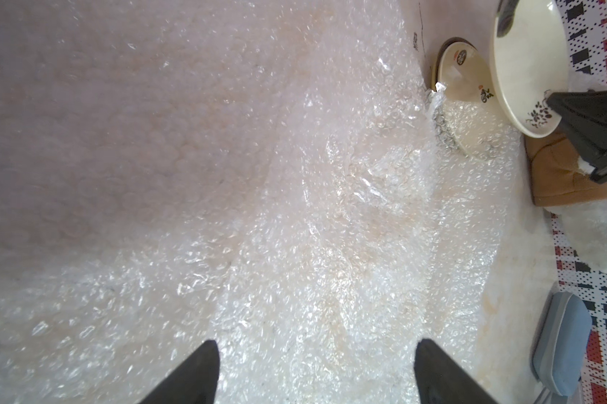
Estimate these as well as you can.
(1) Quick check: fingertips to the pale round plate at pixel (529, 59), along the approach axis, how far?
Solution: Roughly 10.7 inches
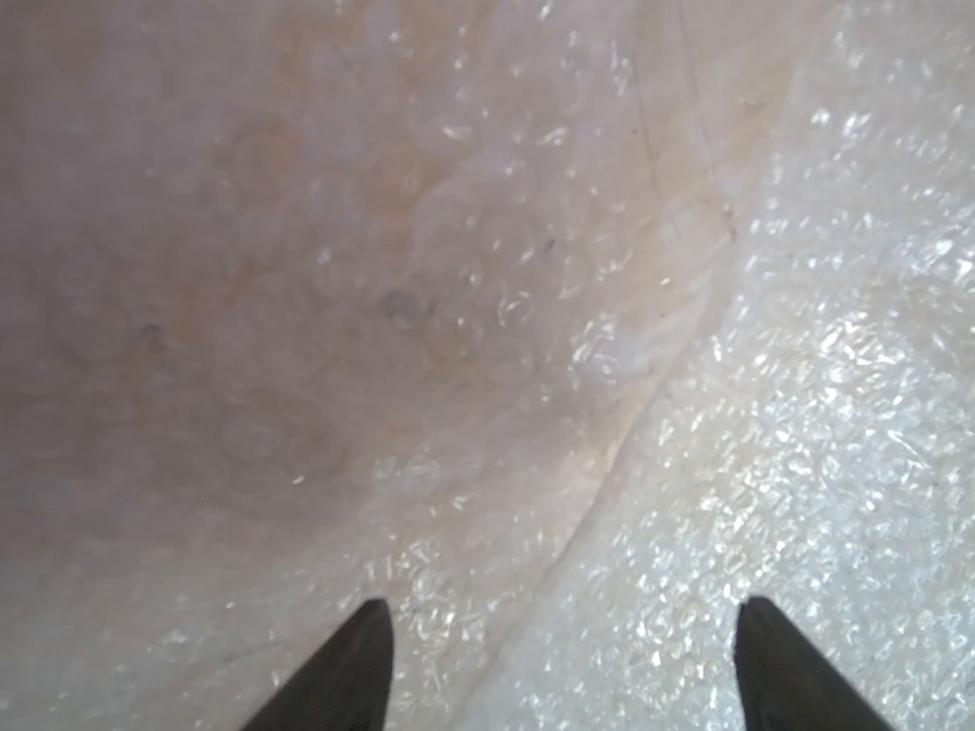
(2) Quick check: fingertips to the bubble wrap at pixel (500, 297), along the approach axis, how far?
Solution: Roughly 1.4 inches
